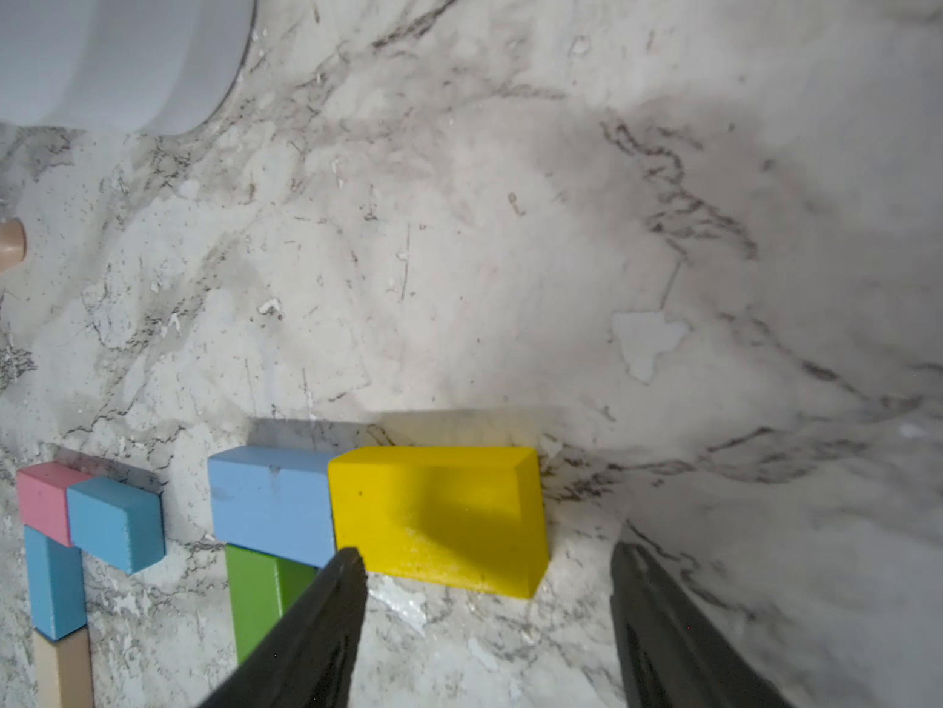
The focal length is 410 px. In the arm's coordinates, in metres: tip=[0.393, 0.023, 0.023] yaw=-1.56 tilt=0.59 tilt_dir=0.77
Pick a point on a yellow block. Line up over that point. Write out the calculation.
Yellow block: at (440, 516)
Going straight down, the gripper lands at: (484, 570)
Offset right in the image: about -0.012 m
Offset up in the image: about 0.010 m
Image right, in the arm's axes = (cos(yaw), sin(yaw)) = (cos(-1.56), sin(-1.56)) = (0.011, -1.000)
Image up, in the arm's axes = (-sin(yaw), cos(yaw)) = (1.000, 0.011)
Move = offset right * image right + offset up * image up = -0.012 * (0.011, -1.000) + 0.010 * (1.000, 0.011) = (0.010, 0.012) m
Goal = tip + move = (0.393, 0.023) + (0.010, 0.012) = (0.403, 0.035) m
Distance to move = sqrt(0.010^2 + 0.012^2) = 0.016 m
Lined up to begin with (within 0.02 m)? 0.016 < 0.02, so yes
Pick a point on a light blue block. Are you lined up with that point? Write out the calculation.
Light blue block: at (272, 500)
Going straight down, the gripper lands at: (484, 570)
Offset right in the image: about -0.077 m
Offset up in the image: about 0.001 m
Image right, in the arm's axes = (cos(yaw), sin(yaw)) = (cos(-1.56), sin(-1.56)) = (0.011, -1.000)
Image up, in the arm's axes = (-sin(yaw), cos(yaw)) = (1.000, 0.011)
Move = offset right * image right + offset up * image up = -0.077 * (0.011, -1.000) + 0.001 * (1.000, 0.011) = (0.000, 0.077) m
Goal = tip + move = (0.393, 0.023) + (0.000, 0.077) = (0.393, 0.100) m
Distance to move = sqrt(0.000^2 + 0.077^2) = 0.077 m
Lined up (within 0.02 m)? 0.077 >= 0.02, so no
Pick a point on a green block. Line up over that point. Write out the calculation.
Green block: at (257, 595)
Going straight down, the gripper lands at: (484, 570)
Offset right in the image: about -0.087 m
Offset up in the image: about -0.033 m
Image right, in the arm's axes = (cos(yaw), sin(yaw)) = (cos(-1.56), sin(-1.56)) = (0.011, -1.000)
Image up, in the arm's axes = (-sin(yaw), cos(yaw)) = (1.000, 0.011)
Move = offset right * image right + offset up * image up = -0.087 * (0.011, -1.000) + (-0.033) * (1.000, 0.011) = (-0.034, 0.087) m
Goal = tip + move = (0.393, 0.023) + (-0.034, 0.087) = (0.359, 0.110) m
Distance to move = sqrt((-0.034)^2 + 0.087^2) = 0.093 m
Lined up to begin with (within 0.02 m)? 0.093 >= 0.02, so no
